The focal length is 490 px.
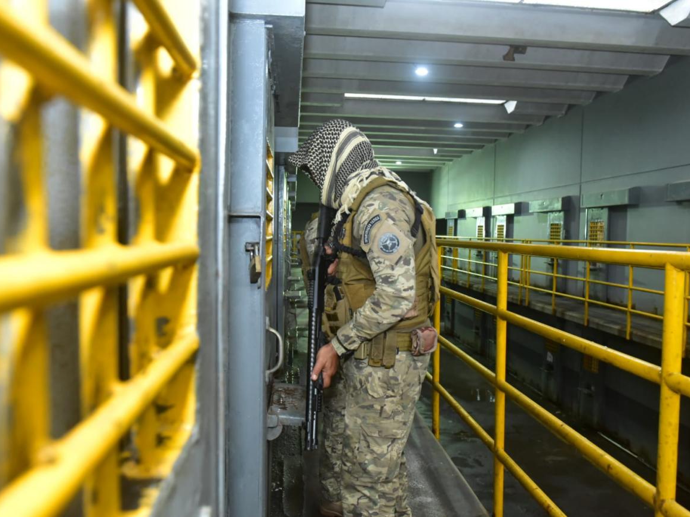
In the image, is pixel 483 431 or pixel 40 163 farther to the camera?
pixel 483 431

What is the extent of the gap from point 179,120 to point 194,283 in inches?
12.6

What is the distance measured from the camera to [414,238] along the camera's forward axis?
2.15 metres

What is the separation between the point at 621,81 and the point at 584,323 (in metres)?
3.79

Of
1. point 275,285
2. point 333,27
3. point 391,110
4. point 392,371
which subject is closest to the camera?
point 392,371

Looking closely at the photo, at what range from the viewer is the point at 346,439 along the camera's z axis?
226 centimetres

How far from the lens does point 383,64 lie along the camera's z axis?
23.0 feet

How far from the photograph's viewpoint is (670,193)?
256 inches

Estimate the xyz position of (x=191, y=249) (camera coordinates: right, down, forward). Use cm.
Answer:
(-26, -2, 84)

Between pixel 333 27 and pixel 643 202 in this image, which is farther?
pixel 643 202

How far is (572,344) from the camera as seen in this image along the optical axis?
70.7 inches

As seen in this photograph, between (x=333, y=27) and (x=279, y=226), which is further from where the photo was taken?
(x=333, y=27)

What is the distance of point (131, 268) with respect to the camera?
1.76 feet

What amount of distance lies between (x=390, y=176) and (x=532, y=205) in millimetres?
8962

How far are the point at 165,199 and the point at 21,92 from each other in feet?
1.49

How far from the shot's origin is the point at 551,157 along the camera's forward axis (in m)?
9.83

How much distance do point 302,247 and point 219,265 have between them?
2006 mm

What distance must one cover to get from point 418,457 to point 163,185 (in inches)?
103

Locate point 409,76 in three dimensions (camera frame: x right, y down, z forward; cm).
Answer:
(96, -271, 725)

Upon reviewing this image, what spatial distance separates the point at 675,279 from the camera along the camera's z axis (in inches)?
54.4

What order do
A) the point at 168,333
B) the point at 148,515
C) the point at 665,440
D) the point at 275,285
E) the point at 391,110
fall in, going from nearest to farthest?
the point at 148,515 → the point at 168,333 → the point at 665,440 → the point at 275,285 → the point at 391,110

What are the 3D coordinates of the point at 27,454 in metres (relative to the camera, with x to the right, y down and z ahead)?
(-0.31, 0.19, 0.47)

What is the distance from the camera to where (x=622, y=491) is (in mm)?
5508
